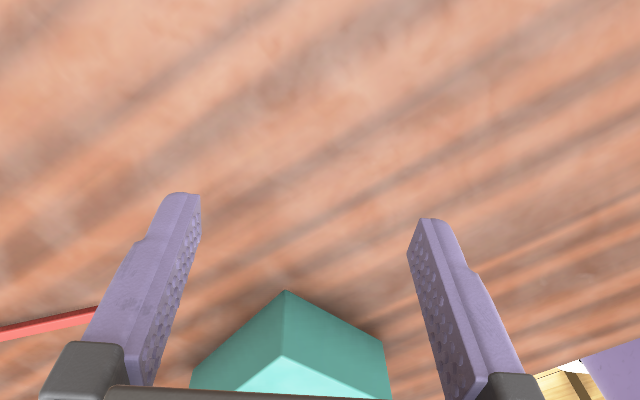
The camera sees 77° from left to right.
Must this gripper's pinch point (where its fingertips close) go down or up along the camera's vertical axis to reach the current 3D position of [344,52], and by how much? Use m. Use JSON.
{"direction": "up", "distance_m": 0.086}

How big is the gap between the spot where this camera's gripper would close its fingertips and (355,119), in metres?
0.119

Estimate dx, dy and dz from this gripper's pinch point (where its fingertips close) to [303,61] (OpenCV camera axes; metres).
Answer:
(-0.005, -0.082, 0.082)

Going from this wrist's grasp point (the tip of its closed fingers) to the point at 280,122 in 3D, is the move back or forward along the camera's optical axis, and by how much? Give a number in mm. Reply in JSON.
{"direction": "forward", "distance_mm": 102}

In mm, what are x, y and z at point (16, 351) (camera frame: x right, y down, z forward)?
(-264, 132, 348)

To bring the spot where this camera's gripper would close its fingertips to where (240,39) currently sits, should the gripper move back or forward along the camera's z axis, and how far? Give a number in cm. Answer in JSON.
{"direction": "forward", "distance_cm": 7.5}

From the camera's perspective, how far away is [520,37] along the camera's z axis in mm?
209

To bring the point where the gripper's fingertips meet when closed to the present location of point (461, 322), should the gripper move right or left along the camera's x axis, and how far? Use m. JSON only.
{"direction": "right", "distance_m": 0.038}

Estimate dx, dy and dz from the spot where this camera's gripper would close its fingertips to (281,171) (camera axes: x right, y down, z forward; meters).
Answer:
(-0.021, -0.026, 0.121)

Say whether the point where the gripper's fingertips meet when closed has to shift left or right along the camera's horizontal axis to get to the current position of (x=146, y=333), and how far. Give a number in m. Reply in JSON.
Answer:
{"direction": "left", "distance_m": 0.032}

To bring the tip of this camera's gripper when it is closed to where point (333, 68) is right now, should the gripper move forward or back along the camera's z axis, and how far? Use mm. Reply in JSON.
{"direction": "forward", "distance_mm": 85}

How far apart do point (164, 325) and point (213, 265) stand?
0.207 m

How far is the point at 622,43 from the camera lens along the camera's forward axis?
21.2 centimetres

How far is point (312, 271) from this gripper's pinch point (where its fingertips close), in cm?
17.9

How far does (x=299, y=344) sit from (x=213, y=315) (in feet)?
0.286

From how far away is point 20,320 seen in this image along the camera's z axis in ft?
1.065

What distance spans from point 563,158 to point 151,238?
25.0 centimetres

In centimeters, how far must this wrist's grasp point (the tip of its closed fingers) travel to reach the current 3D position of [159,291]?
5.3

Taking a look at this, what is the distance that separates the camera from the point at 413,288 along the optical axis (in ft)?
1.042

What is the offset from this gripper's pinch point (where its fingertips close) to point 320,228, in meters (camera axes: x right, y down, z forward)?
(0.004, 0.012, 0.149)
